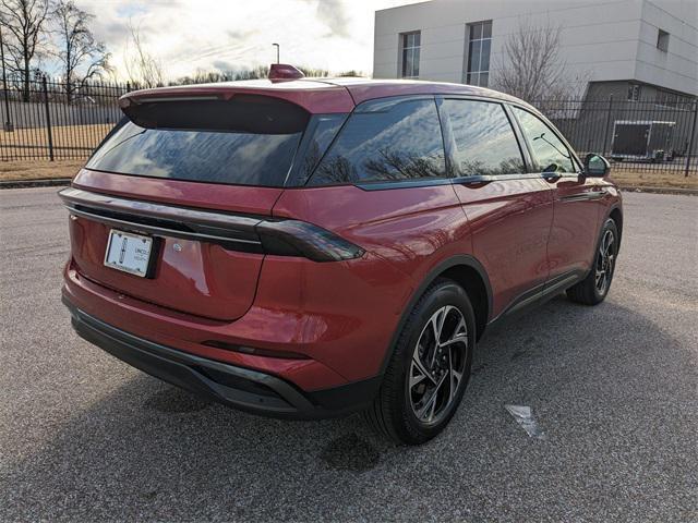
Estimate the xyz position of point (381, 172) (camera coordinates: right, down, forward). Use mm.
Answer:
(138, -382, 2396)

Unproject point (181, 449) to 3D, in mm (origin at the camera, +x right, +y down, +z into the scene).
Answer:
(-776, 872, 2582)

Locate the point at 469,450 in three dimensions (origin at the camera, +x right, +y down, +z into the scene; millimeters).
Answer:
(571, 896, 2639)

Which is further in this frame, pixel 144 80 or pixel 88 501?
pixel 144 80

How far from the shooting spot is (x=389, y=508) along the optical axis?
7.29ft

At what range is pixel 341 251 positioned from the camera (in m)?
2.07

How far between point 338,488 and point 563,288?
8.17ft

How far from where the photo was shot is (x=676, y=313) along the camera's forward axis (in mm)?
4715

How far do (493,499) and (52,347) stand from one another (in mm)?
2924

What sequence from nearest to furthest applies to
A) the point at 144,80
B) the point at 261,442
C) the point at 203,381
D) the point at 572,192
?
1. the point at 203,381
2. the point at 261,442
3. the point at 572,192
4. the point at 144,80

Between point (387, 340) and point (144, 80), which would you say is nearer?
point (387, 340)

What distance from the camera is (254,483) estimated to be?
2365 mm

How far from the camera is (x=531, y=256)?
11.4ft

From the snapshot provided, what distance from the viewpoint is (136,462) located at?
247 centimetres

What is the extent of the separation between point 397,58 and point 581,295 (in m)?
44.1

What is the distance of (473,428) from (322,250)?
4.65ft

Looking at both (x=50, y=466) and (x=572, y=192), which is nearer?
(x=50, y=466)

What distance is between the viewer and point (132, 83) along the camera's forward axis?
965 inches

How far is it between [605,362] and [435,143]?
2.02 metres

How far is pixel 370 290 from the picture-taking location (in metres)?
2.19

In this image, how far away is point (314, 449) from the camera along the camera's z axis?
2.63 m

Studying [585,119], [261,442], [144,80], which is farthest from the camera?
[585,119]

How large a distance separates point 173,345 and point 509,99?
263 cm
